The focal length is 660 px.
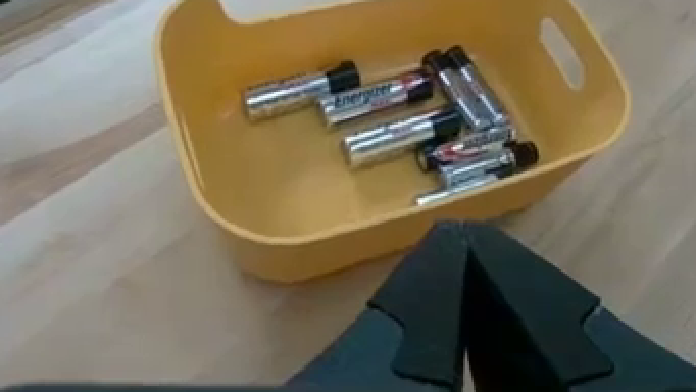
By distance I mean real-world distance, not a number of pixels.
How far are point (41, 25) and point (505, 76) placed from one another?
0.658 feet

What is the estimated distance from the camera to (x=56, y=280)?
23.9 cm

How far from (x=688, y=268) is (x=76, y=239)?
9.20 inches

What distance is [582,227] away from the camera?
0.861 feet

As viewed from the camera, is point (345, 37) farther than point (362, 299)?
Yes

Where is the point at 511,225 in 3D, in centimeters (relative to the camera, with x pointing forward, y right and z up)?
(26.1, 6.5, -1.2)

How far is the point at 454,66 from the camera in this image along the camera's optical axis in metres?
0.28

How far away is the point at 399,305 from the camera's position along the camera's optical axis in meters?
0.07

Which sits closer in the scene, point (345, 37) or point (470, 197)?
point (470, 197)

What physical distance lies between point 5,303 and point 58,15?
128 mm

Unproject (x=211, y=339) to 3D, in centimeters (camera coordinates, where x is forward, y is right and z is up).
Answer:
(23.3, -4.5, -4.8)

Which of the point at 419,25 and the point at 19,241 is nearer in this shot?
the point at 19,241

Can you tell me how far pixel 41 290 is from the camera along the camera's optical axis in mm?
237

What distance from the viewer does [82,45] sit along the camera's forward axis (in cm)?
28.5

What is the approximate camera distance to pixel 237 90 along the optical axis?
0.873ft

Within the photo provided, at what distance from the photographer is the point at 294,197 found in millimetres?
258

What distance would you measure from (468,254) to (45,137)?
0.22 m

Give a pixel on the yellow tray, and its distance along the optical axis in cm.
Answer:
(286,219), 25.3 cm
